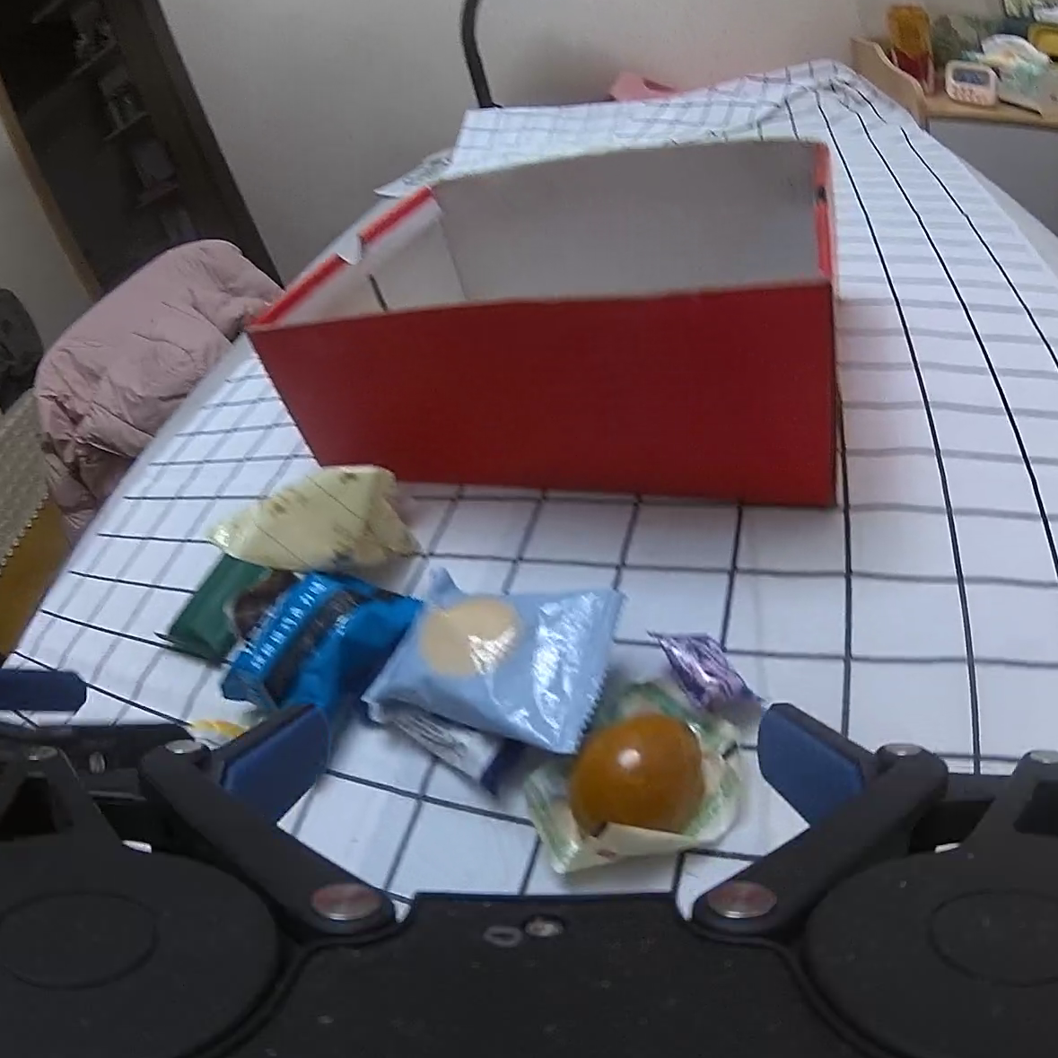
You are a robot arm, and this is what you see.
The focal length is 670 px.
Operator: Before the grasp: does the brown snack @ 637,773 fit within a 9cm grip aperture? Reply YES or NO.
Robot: YES
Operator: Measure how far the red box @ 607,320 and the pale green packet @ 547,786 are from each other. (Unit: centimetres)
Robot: around 16.3cm
